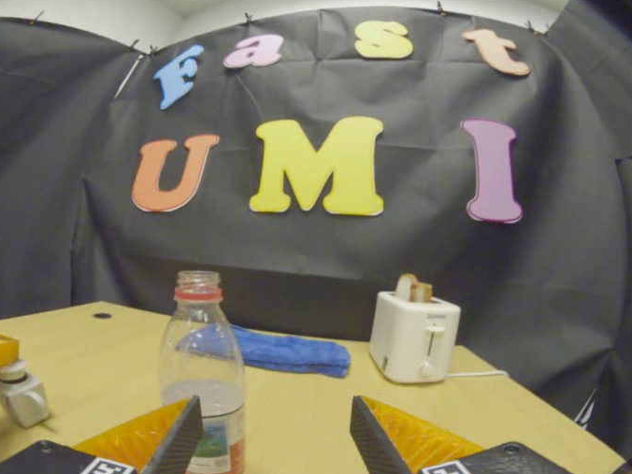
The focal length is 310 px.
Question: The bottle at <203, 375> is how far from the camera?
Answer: Roughly 16.8 cm.

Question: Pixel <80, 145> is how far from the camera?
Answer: Roughly 86.4 cm.

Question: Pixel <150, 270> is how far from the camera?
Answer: Roughly 82.5 cm.

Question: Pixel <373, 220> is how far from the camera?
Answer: Roughly 77.4 cm.

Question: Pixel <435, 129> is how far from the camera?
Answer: Roughly 76.2 cm.

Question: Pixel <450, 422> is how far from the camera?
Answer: Roughly 33.6 cm.

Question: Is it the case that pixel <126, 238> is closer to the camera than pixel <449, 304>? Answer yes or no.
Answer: No

